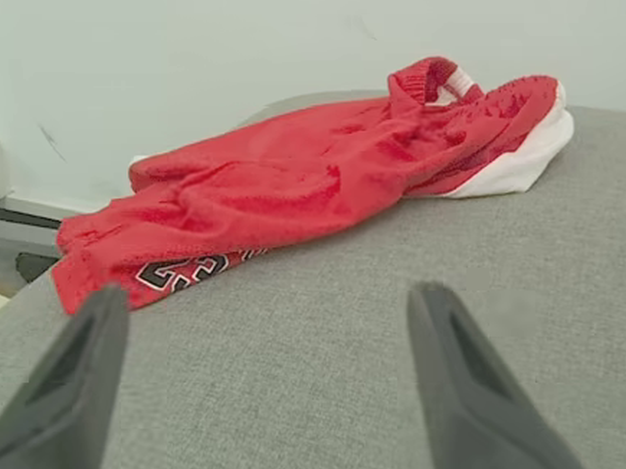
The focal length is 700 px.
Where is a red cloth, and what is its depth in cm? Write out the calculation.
Position in the image: (281, 181)
Opposite edges: (57, 265), (553, 78)
Size in the image = sqrt((553 - 57)**2 + (265 - 78)**2) = 530 px
Actual size ~ 29.9 cm
Depth = focal length * actual size / size in the image = 700 * 29.9 / 530 = 39.5 cm
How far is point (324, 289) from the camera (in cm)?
33.0
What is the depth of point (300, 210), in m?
0.357
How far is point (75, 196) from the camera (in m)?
0.985
